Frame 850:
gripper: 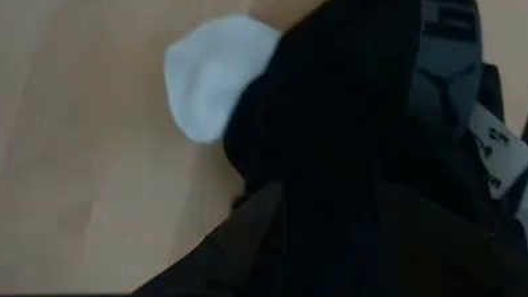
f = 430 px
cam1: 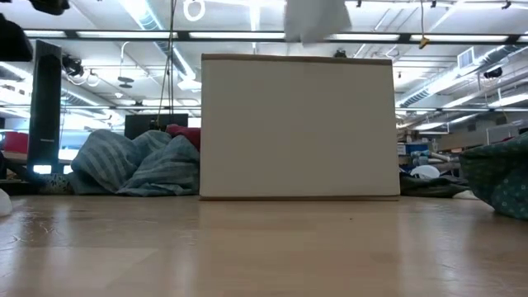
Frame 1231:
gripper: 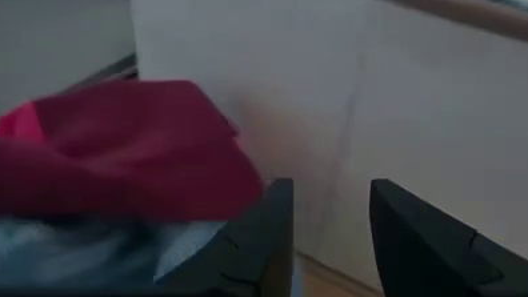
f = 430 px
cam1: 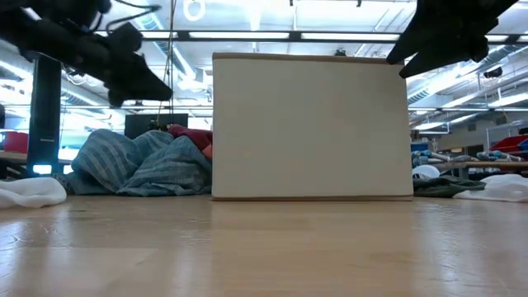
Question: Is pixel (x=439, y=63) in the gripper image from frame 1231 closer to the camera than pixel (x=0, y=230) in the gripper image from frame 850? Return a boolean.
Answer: True

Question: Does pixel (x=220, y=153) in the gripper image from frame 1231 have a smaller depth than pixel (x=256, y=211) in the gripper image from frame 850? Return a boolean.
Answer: False

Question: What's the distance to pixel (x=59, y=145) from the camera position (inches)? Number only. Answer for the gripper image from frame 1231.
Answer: 7

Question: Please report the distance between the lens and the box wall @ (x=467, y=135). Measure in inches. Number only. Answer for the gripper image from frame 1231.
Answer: 7

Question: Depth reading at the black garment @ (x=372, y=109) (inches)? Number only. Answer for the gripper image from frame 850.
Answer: 7

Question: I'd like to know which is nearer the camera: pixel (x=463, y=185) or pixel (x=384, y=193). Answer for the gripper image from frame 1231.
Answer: pixel (x=384, y=193)

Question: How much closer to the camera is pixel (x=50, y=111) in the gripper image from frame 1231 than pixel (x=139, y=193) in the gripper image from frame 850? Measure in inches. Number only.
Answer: 1

